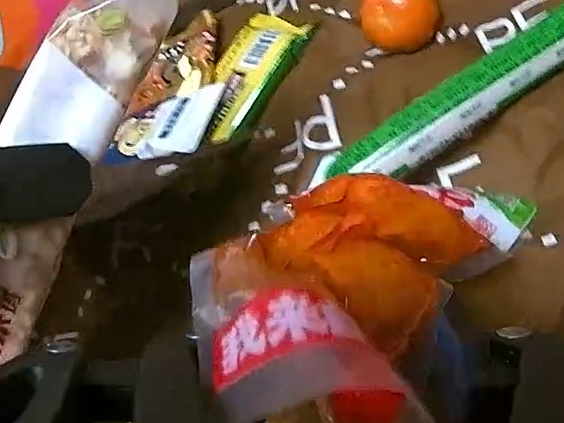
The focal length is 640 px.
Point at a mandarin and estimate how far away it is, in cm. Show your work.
Pixel: (399, 12)
Edges: (359, 7), (439, 22)
Size in the image = sqrt((439 - 359)**2 + (22 - 7)**2) = 81 px
Real size ~ 3.5 cm
Depth = focal length * real size / size in the image = 640 * 3.5 / 81 = 27.7 cm
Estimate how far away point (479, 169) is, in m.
0.214
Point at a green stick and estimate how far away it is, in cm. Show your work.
Pixel: (487, 82)
Edges: (469, 64), (500, 111)
Size in the image = sqrt((500 - 469)**2 + (111 - 64)**2) = 56 px
Real size ~ 1.9 cm
Depth = focal length * real size / size in the image = 640 * 1.9 / 56 = 21.7 cm
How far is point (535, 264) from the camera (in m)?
0.187
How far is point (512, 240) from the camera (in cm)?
17.6
